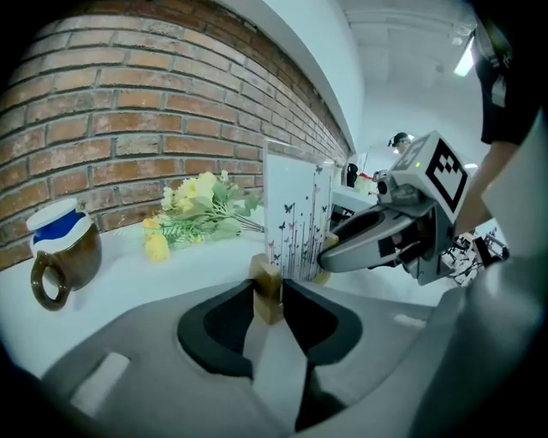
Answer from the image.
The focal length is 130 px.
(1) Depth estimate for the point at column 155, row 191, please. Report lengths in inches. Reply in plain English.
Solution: From the lens, the point at column 155, row 191 is about 10.8 inches away.
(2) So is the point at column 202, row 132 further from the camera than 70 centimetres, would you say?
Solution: no
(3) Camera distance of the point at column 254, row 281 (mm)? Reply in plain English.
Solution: Seen from the camera, the point at column 254, row 281 lies at a depth of 110 millimetres.
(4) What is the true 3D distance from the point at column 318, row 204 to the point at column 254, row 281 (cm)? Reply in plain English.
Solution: From the point at column 318, row 204 to the point at column 254, row 281 it is 9.6 centimetres.
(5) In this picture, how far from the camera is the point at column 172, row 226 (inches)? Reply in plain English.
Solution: The range from the camera to the point at column 172, row 226 is 6.1 inches.
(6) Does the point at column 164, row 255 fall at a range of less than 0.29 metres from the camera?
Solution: yes
